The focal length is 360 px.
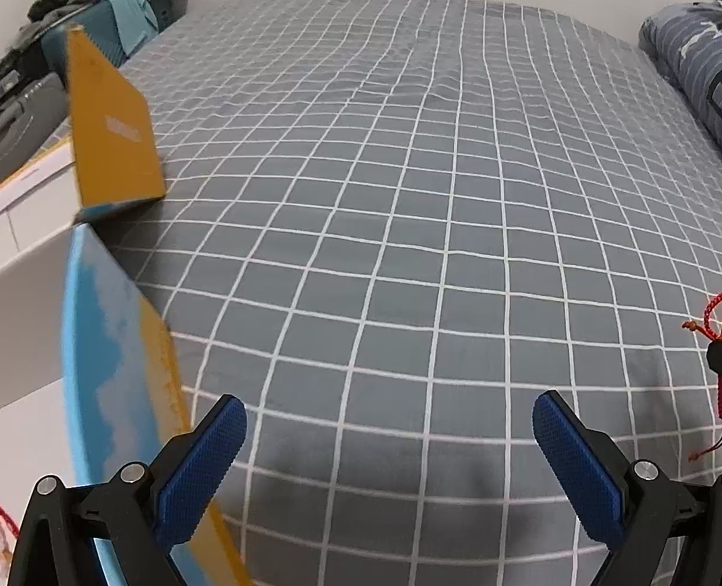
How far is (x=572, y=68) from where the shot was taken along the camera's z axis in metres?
0.54

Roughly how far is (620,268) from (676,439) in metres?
0.16

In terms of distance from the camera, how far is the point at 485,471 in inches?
7.04

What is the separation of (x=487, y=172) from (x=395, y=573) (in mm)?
359

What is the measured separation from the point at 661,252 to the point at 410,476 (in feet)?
1.10

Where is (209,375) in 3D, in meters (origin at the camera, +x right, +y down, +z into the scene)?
(-0.102, 0.054, 0.220)

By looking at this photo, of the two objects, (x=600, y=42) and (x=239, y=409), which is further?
(x=600, y=42)

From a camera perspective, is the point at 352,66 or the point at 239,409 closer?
the point at 239,409

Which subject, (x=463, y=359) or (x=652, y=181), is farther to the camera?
(x=652, y=181)

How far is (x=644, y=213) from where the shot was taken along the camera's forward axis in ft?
1.02

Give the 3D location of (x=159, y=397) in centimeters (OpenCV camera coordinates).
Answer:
(-11.6, 5.8, 17.4)

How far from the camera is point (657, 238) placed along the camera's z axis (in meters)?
0.29

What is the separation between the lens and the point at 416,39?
0.59 metres

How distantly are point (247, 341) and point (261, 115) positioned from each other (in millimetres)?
344

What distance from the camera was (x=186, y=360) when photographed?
0.743 feet

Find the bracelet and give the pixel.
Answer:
(717,318)

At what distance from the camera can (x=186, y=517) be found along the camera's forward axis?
2.61 inches

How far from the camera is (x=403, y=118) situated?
0.41m
